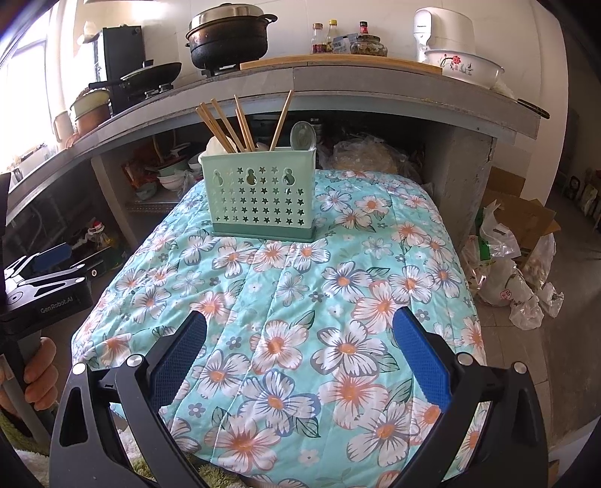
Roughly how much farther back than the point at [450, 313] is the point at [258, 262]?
Approx. 11.1 centimeters.

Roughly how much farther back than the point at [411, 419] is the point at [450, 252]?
Approx. 16.2 centimeters.

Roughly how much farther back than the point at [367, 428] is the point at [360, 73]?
Approx. 19.4 centimeters.

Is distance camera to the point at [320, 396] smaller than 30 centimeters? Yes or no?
Yes.

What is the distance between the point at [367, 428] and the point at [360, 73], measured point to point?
Approx. 55.3 centimeters.

